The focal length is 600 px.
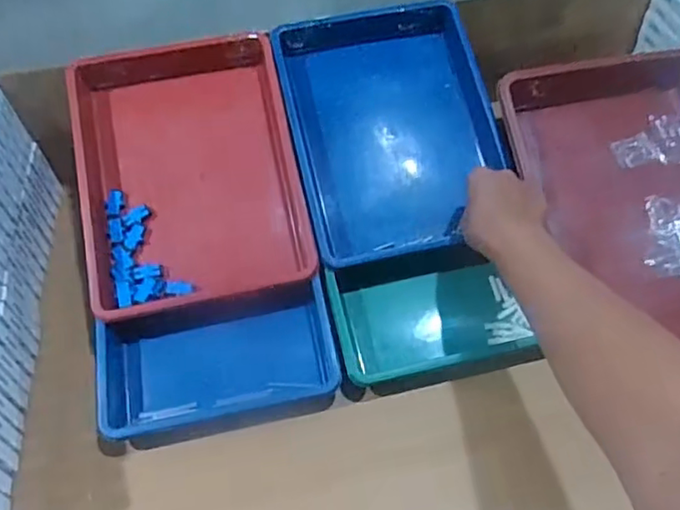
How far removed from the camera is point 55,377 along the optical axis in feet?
2.194

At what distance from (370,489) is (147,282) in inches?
12.64

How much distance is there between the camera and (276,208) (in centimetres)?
69.5

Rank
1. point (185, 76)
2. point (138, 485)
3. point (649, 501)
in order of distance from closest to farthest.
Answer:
point (649, 501), point (138, 485), point (185, 76)

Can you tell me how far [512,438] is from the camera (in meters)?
0.575

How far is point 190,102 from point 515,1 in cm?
43.0

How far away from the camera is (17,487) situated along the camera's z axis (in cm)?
58.4

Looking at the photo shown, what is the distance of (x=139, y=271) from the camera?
66.5 centimetres

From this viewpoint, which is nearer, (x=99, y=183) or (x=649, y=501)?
(x=649, y=501)

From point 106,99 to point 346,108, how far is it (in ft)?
0.954

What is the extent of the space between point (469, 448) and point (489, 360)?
0.105m

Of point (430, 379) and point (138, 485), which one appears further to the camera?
point (430, 379)

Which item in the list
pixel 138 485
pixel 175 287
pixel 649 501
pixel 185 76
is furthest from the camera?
pixel 185 76

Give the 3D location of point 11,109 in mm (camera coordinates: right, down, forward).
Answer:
(-393, -174, 731)

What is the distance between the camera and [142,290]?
0.656m

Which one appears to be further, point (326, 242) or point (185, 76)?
point (185, 76)

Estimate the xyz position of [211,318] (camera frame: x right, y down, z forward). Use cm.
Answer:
(-13.9, 6.9, 65.6)

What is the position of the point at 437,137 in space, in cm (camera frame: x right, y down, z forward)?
(11.8, -14.2, 72.3)

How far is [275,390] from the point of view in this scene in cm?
62.8

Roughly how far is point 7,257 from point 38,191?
131 millimetres

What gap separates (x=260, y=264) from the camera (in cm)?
67.3

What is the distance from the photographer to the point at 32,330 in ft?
2.239

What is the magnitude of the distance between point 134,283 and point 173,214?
9.3cm
